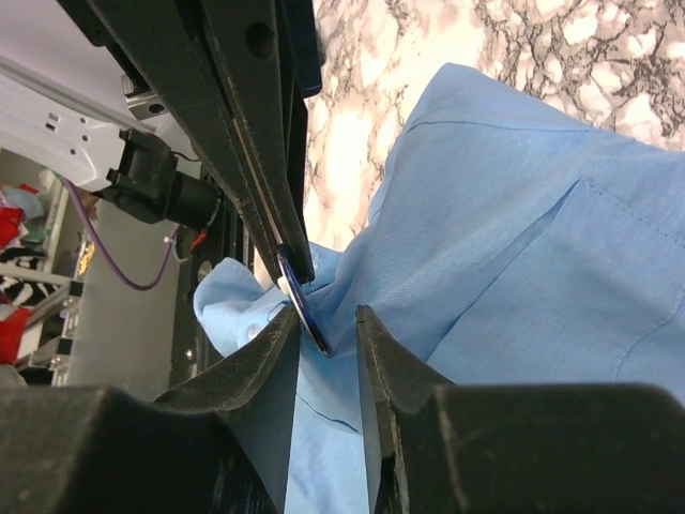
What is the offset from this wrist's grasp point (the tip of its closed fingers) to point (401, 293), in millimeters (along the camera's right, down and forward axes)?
(28, -6, 17)

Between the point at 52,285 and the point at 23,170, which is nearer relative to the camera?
the point at 52,285

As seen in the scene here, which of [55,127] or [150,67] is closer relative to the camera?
[150,67]

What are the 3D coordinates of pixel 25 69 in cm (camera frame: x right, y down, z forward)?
(-50.4, -29.9, 65.4)

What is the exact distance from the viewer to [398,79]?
399 millimetres

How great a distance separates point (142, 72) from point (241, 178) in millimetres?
39

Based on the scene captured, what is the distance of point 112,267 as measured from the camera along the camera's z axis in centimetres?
48.8

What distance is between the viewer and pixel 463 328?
17.7 cm

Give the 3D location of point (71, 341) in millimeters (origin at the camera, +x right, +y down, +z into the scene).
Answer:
(-528, 157, 801)

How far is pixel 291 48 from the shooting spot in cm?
15.2

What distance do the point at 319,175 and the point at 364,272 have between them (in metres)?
0.281

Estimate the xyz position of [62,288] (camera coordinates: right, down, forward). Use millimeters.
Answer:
(-585, 60, 859)

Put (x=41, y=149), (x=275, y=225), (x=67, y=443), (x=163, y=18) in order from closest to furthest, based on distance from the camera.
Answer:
1. (x=67, y=443)
2. (x=163, y=18)
3. (x=275, y=225)
4. (x=41, y=149)

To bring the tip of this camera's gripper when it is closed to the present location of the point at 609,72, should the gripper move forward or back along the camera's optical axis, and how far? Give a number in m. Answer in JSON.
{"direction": "forward", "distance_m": 0.120}

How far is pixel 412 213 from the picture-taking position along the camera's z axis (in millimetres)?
189

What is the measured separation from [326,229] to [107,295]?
539 mm

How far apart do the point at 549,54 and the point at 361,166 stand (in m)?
0.177

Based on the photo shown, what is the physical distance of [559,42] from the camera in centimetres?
29.9

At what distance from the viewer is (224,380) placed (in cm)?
8.3

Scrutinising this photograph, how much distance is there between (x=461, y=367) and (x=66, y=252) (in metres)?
2.337

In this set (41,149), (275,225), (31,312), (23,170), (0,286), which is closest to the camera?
(275,225)

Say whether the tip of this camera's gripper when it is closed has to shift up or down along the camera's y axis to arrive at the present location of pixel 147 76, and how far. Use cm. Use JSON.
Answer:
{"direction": "up", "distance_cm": 7.0}

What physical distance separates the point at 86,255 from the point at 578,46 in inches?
37.10

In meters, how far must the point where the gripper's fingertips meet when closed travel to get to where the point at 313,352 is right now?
0.015

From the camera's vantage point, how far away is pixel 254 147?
0.422 feet

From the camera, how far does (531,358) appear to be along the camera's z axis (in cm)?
17.2

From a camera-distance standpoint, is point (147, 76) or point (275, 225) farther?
point (275, 225)
